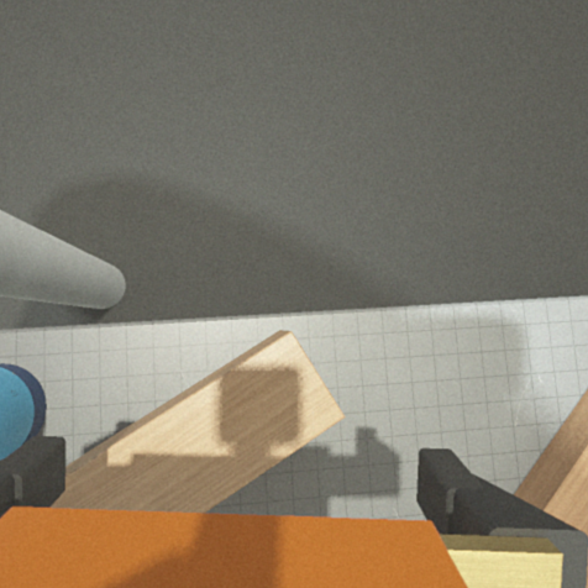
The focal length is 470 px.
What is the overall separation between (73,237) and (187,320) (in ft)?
2.578

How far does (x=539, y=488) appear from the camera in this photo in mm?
244

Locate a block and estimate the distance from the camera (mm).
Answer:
[209, 436], 188 mm

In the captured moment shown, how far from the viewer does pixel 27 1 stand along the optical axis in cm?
93.4

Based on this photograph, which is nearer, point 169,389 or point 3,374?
point 3,374

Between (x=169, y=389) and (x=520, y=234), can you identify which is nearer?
(x=169, y=389)

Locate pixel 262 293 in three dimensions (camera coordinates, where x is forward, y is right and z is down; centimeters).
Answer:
(95.6, -6.5, -0.2)

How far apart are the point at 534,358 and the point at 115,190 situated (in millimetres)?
866

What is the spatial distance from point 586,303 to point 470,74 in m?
0.951

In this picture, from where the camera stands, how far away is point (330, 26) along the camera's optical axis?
39.92 inches

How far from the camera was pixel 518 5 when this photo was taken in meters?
1.074

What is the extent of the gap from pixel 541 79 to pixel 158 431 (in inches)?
47.38

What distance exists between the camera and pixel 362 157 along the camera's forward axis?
1003mm

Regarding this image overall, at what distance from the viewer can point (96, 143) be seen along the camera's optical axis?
36.75 inches

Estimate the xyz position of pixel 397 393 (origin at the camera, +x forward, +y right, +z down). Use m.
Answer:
(0.252, 0.054, 0.052)

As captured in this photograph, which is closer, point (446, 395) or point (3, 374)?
point (3, 374)

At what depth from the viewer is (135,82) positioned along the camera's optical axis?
952mm

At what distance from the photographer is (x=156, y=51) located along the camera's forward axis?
3.155 ft
